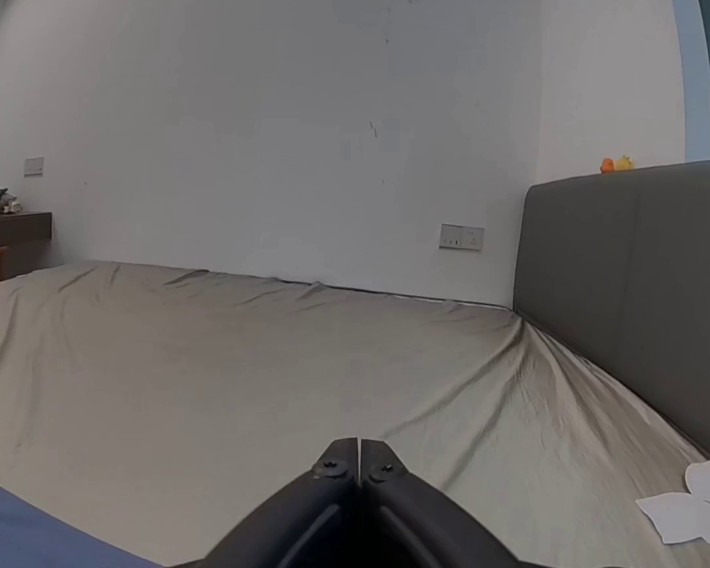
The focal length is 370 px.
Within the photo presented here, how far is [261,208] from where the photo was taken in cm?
146.3

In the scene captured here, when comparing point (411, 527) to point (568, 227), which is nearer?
point (411, 527)

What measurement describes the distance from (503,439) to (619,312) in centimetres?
46.9

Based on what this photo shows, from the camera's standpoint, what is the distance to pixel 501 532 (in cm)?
32.4

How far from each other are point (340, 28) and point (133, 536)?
5.479 feet

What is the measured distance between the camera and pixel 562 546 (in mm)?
294

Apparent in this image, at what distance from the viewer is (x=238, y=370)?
2.219 feet

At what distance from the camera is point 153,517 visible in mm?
302

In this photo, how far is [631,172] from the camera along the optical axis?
69.4 centimetres

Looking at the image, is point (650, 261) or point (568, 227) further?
point (568, 227)

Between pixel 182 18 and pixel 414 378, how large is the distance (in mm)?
1776

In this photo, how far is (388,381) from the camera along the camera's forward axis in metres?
0.698

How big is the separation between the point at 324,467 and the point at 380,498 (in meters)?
0.020

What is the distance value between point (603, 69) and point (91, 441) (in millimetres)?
1490

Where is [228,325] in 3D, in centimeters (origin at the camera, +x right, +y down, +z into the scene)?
(-32.3, 10.5, 91.4)

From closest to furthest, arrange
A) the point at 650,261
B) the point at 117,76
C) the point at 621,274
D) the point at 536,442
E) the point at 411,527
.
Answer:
1. the point at 411,527
2. the point at 536,442
3. the point at 650,261
4. the point at 621,274
5. the point at 117,76

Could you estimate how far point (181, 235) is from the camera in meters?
1.499

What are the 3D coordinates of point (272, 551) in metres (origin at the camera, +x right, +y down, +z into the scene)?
(-0.016, 0.051, 0.058)

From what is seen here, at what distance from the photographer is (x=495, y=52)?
129.0 centimetres

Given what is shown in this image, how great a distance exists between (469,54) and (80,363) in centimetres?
164.8

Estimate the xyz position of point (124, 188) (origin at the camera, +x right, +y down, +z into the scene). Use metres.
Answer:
(-1.058, -0.440, 1.469)

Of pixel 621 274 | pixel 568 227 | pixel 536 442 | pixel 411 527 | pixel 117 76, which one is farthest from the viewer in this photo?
pixel 117 76

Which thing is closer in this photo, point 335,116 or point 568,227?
point 568,227
